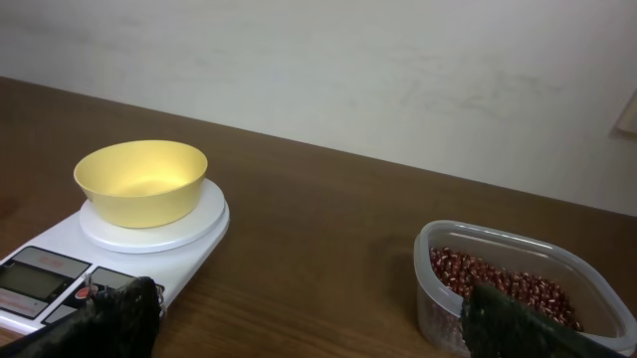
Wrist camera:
How should I move, left or right, to get my gripper in line with the bowl @ <137, 177>? Answer in JSON.
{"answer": "left"}
Tell me the along-axis distance from the gripper's tips to the bowl @ <137, 177>. Report lengths in metres. No need to be exact. Answer in JSON.
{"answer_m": 0.26}
How far must the arm move sideways so the gripper is aligned with the scale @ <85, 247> in metres? No need to be exact. Answer in JSON. Use signs: + is right.
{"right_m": -0.22}
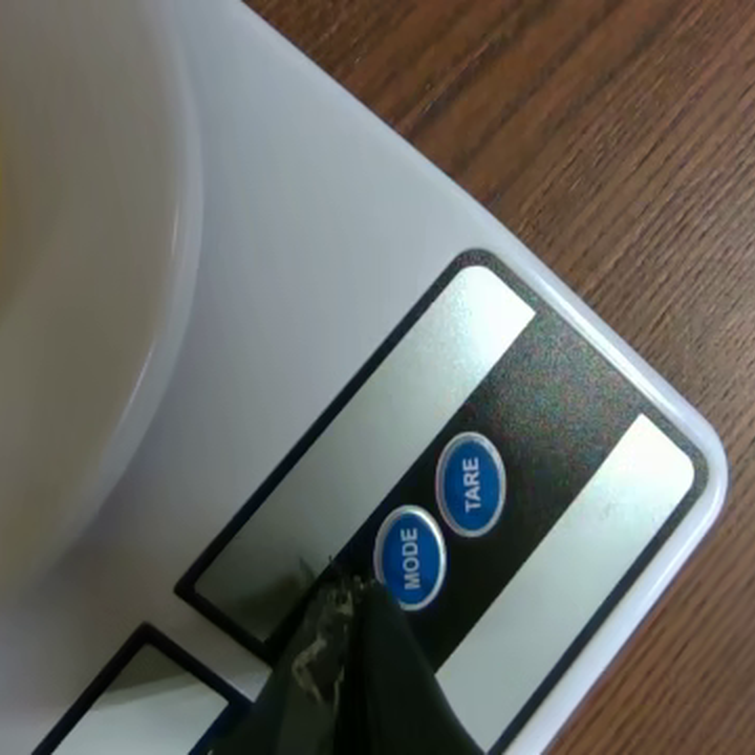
Tell me the along-axis distance from the gripper's tips to the scale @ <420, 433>. Report lengths in metres. No need to be exact. Answer in JSON.
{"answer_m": 0.02}
How far must the arm move sideways so the gripper is aligned with the scale in metres? No need to be exact. Answer in JSON. Positive means right.
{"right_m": 0.01}
